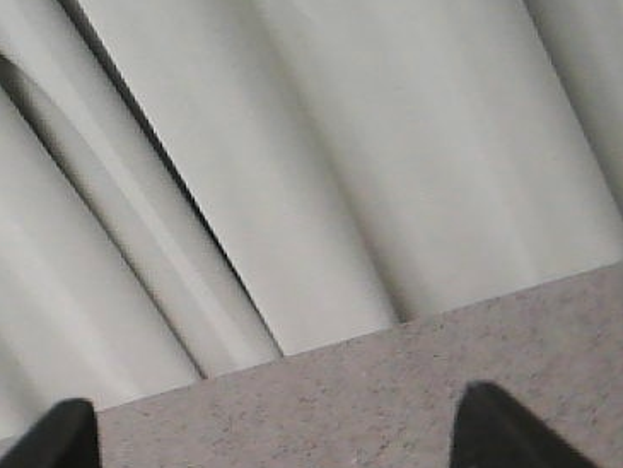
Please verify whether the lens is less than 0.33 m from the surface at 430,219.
No
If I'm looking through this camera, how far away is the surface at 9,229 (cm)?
64.4 cm
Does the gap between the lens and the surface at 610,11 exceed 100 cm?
No
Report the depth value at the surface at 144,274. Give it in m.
0.654 m
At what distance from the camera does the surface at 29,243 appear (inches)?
25.3 in
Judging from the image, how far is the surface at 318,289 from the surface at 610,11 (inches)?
10.5 in
